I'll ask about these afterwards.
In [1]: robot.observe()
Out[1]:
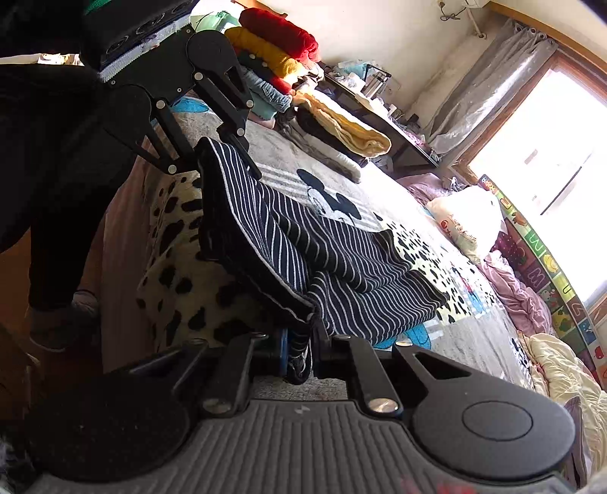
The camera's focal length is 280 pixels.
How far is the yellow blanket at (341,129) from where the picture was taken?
635 mm
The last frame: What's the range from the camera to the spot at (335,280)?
308 mm
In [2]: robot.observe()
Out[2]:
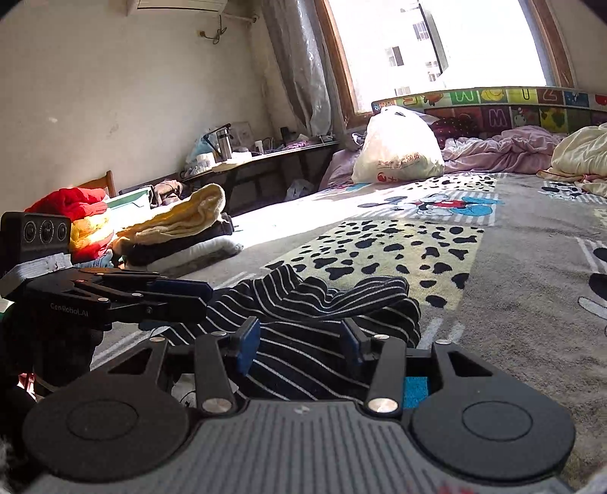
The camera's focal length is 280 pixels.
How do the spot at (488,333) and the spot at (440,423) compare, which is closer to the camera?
The spot at (440,423)
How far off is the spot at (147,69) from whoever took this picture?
1413 mm
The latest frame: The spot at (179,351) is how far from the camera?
86 mm
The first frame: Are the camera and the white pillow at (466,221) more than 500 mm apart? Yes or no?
Yes
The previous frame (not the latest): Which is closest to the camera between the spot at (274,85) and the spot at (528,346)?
The spot at (274,85)
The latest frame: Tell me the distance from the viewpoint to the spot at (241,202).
2052 mm
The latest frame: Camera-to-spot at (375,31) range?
1388 mm
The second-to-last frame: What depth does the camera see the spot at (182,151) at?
200 mm
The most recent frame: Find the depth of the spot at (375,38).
1413 mm
